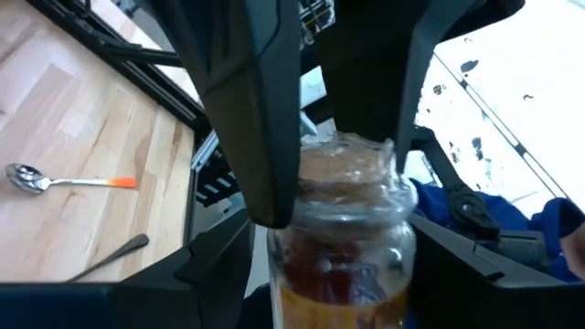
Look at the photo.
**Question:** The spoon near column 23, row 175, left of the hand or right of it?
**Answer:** left

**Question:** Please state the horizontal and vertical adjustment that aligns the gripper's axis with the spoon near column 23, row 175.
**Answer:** 12.2 inches to the left, then 2.5 inches down

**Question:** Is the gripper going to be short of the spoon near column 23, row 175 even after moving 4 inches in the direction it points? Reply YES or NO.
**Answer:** YES

